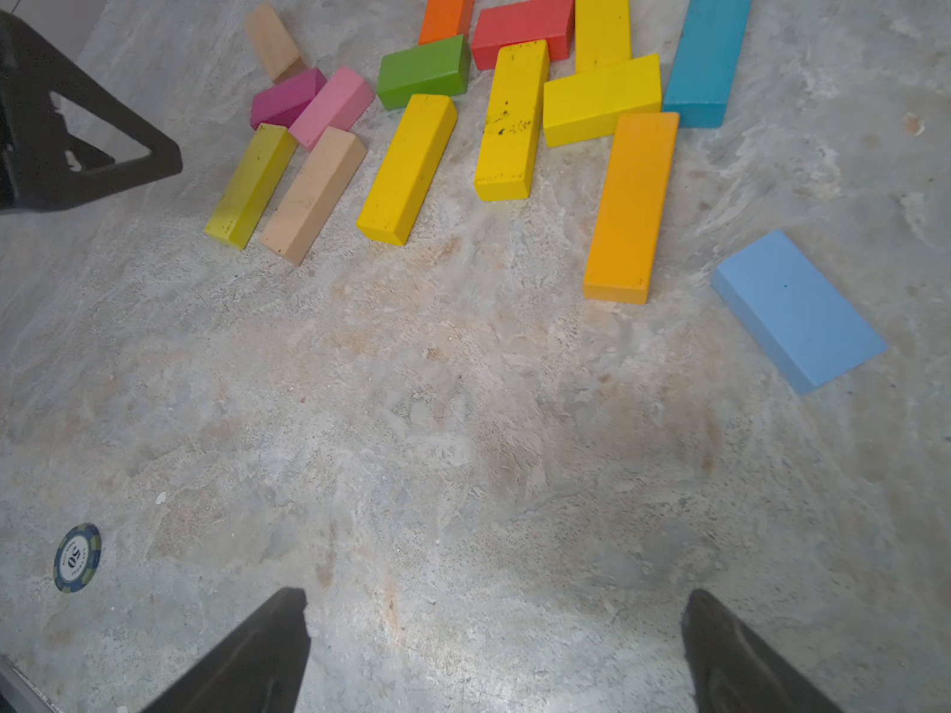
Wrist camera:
forward reach from the jaw tips to the light blue block @ (796, 310): 3.7 inches
gripper tip distance to the long amber block @ (630, 206): 6.9 inches
wrist image vertical delta from the gripper axis to the light blue block @ (796, 310): Up: 1.5 inches
lateral gap from the jaws to the light blue block @ (796, 310): Right: 4.8 inches
